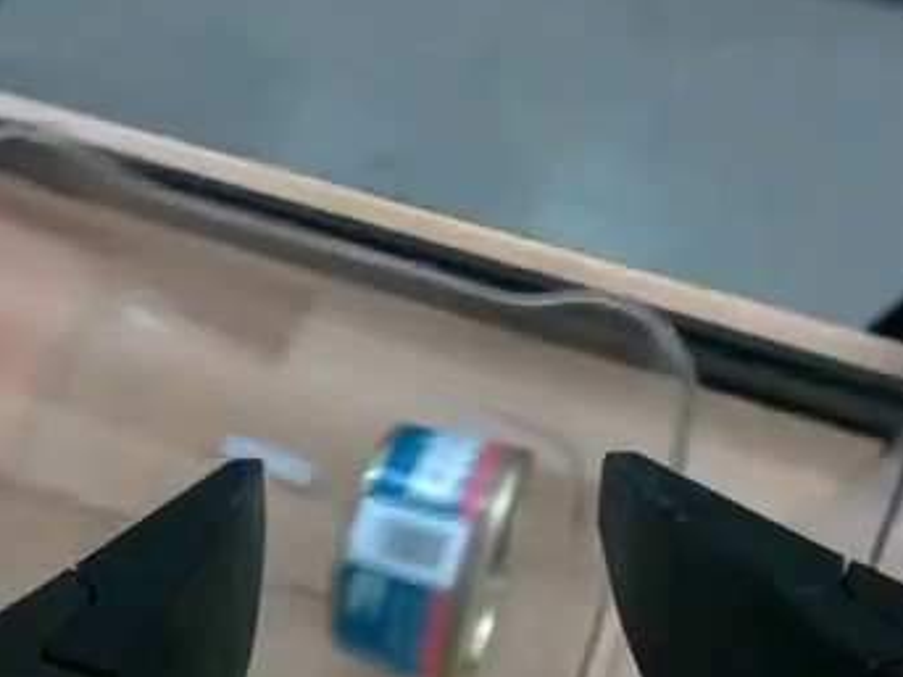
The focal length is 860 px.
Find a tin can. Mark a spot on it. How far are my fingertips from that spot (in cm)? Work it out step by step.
Where the fingertips would meet: at (452, 503), depth ≈ 10.9 cm
Tin can: at (427, 559), depth ≈ 24.5 cm
Forward = object depth − fingertip depth = 24.5 − 10.9 = 13.6 cm
Right of the fingertips ≈ 0.6 cm
Down from the fingertips ≈ 3.9 cm
Straight-line distance = √(forward² + right² + down²) = √(13.6² + 0.6² + 3.9²) = 14.2 cm
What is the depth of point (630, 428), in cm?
34.1
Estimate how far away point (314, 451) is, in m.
0.350
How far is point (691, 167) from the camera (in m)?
1.340
